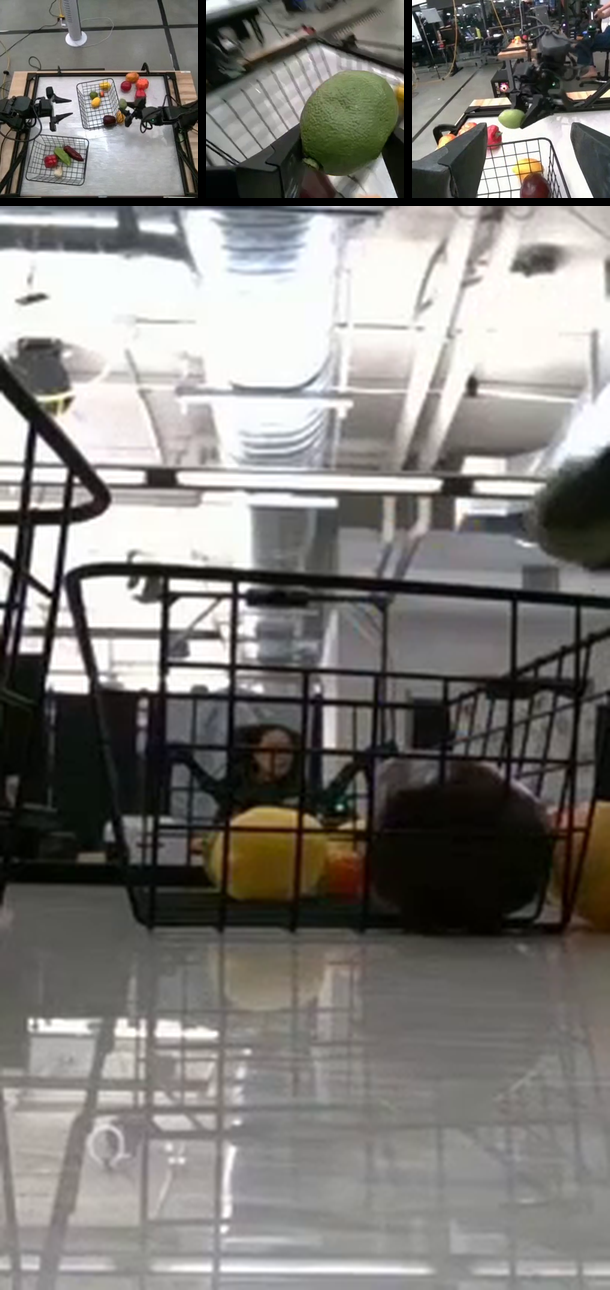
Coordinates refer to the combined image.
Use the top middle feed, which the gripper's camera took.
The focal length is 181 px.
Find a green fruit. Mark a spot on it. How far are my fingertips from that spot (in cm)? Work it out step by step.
Where the fingertips would meet: at (343, 130), depth ~ 10.9 cm
Green fruit: at (348, 119), depth ~ 8.5 cm
Ahead = object depth - fingertip depth = 8.5 - 10.9 = -2.4 cm
Right of the fingertips ~ 0.0 cm
Down from the fingertips ~ -0.9 cm
Straight-line distance = sqrt(ahead**2 + right**2 + down**2) = sqrt((-2.4)**2 + 0.0**2 + (-0.9)**2) = 2.6 cm
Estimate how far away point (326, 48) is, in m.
0.66
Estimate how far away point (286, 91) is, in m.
0.49
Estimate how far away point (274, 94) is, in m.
0.49
